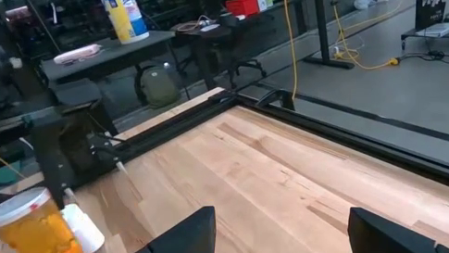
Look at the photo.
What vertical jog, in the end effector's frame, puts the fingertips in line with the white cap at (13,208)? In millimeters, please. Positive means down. 98
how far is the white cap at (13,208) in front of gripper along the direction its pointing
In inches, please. 7.2
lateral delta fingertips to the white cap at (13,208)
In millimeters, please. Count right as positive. -273
